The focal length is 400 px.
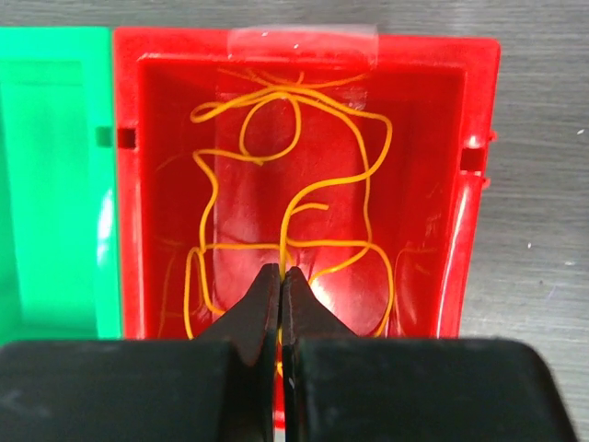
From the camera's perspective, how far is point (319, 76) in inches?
5.56

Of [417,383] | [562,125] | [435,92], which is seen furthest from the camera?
[562,125]

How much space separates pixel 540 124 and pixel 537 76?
22mm

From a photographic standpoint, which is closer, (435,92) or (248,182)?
(435,92)

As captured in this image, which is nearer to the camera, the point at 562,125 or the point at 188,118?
the point at 188,118

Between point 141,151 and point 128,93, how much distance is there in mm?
19

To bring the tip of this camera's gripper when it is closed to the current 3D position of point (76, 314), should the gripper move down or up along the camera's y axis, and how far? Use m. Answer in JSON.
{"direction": "down", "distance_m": 0.037}

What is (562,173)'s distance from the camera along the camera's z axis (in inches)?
7.57

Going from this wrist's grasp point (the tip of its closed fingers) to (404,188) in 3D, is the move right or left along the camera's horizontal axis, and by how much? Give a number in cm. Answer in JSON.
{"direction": "right", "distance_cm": 5.8}

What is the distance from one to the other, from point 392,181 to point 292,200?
0.167ft

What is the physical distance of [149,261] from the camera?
142mm

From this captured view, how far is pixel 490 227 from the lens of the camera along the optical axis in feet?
0.661

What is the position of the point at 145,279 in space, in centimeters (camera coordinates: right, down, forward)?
(-5.2, 2.1, 13.9)

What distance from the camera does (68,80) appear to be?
0.198m

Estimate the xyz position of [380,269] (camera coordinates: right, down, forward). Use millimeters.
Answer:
(45, 25, 208)

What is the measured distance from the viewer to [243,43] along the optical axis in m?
0.124

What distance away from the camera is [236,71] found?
0.464 ft

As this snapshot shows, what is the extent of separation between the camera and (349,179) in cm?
20.1

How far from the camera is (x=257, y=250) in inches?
8.40

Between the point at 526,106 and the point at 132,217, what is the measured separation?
0.181 metres

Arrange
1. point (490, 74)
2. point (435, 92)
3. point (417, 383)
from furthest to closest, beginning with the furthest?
point (435, 92), point (490, 74), point (417, 383)

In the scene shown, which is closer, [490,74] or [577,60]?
[490,74]

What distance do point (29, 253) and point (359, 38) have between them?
0.220 m

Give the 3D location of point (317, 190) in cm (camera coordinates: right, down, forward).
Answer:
(1.2, -1.6, 20.4)

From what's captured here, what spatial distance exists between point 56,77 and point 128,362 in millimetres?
196

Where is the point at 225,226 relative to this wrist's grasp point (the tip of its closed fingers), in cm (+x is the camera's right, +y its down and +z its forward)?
(-3.2, -1.7, 6.4)

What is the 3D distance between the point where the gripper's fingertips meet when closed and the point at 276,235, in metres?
0.063
